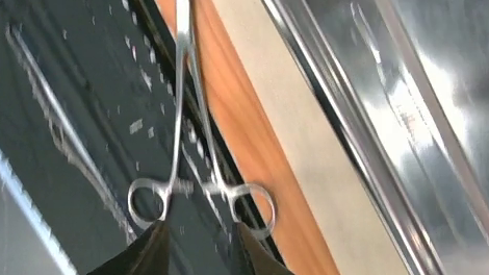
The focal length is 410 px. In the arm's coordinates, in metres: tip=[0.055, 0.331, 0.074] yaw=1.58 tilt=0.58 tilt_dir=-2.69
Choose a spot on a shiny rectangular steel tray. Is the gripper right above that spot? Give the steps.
Shiny rectangular steel tray: pixel (419, 34)
Going straight down, the gripper lands at: (237, 178)
Gap right in the image ~ 0.074 m
Gap up in the image ~ 0.069 m
Image right, in the arm's axes = (cos(yaw), sin(yaw)) = (cos(1.58), sin(1.58)) = (-0.009, 1.000)
Image up, in the arm's axes = (-sin(yaw), cos(yaw)) = (-1.000, -0.009)
Move = gap right * image right + gap up * image up = 0.074 * (-0.009, 1.000) + 0.069 * (-1.000, -0.009) = (-0.070, 0.073) m
New position = tip + move = (0.055, 0.331) + (-0.070, 0.073) = (-0.015, 0.404) m
Length of the move = sqrt((-0.070)**2 + 0.073**2) = 0.101 m
Lined up (within 0.02 m)? 0.101 >= 0.02, so no
